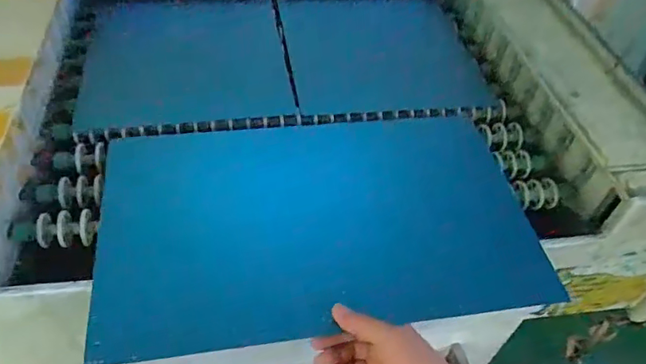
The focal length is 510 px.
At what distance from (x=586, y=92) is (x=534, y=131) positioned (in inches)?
4.27

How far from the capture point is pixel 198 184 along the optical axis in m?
0.690

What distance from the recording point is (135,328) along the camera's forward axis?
0.529 m

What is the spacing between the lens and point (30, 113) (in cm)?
71.5

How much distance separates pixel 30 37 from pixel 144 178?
28.0 cm

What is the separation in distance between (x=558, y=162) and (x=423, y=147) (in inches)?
7.46

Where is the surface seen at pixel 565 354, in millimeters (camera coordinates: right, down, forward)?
(504, 357, 1071)

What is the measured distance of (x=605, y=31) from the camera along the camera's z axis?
1.312m

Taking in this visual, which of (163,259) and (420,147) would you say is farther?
(420,147)

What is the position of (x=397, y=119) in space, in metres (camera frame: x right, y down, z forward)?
(0.112, -0.094, 0.776)

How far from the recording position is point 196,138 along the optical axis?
0.717 metres

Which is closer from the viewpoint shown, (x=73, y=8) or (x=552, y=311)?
(x=552, y=311)

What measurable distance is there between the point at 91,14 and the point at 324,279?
0.650 meters

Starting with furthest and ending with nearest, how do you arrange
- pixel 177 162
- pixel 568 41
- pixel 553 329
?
pixel 553 329
pixel 568 41
pixel 177 162

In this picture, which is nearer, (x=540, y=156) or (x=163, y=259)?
(x=163, y=259)

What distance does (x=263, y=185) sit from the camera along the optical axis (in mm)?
714

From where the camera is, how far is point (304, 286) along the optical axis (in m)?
0.664

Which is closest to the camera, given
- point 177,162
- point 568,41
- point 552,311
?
point 177,162

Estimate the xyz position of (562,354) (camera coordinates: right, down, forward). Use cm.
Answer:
(50.0, 36.1, 107.9)

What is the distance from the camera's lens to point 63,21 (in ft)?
2.722

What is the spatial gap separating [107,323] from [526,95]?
67.7cm

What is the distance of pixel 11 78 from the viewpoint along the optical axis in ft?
2.169

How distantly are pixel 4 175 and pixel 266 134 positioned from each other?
32.8 cm
